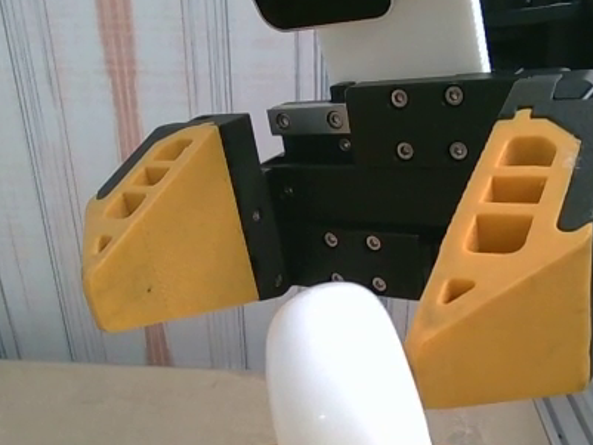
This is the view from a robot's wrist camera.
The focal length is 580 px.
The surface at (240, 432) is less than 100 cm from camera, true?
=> yes
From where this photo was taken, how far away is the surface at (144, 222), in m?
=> 0.154 m from the camera.
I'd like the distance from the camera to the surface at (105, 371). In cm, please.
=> About 71.3 cm.
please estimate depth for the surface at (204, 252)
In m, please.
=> The depth is 0.173 m.
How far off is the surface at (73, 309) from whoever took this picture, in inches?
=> Estimated at 31.1 in.
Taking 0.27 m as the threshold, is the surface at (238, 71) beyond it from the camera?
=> yes
